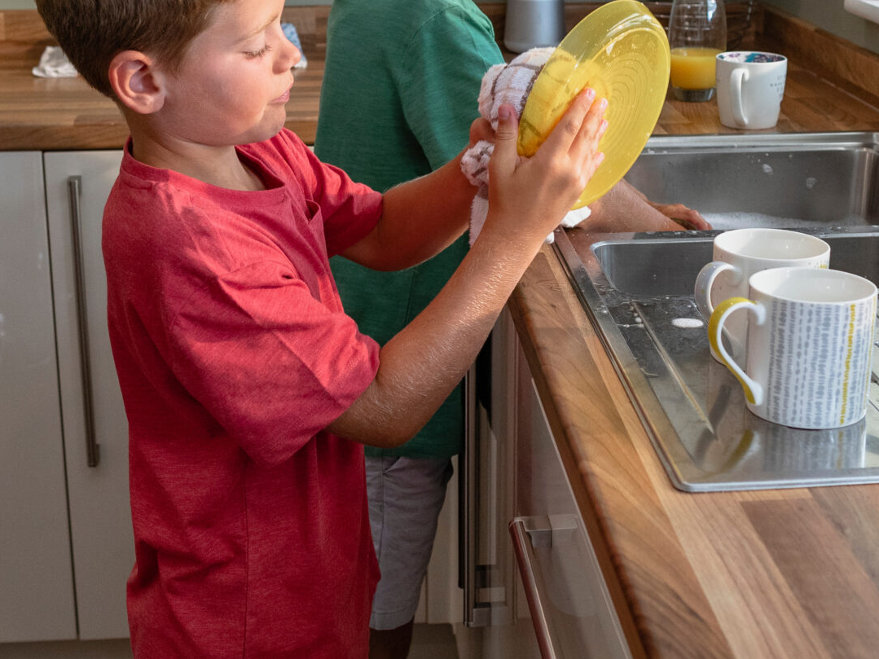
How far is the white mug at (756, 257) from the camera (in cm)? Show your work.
Edge pixels: (695, 301), (828, 244)
Physical span: about 11.7 cm
Apparent span = sqrt((828 - 695)^2 + (301 - 244)^2) = 145 px
Focal length: about 1420 px
Distance = focal length * physical span / apparent span = 1420 * 11.7 / 145 = 114.6 cm
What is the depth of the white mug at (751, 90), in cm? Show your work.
Edge pixels: (750, 51), (750, 129)
Physical span: about 9.7 cm
Apparent span = 129 - 51 = 78 px
Distance = focal length * physical span / apparent span = 1420 * 9.7 / 78 = 176.6 cm
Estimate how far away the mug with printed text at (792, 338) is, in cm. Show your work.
Edge pixels: (709, 340), (872, 340)
Physical span: about 10.6 cm
Apparent span = 872 - 709 = 163 px
Distance = focal length * physical span / apparent span = 1420 * 10.6 / 163 = 92.3 cm
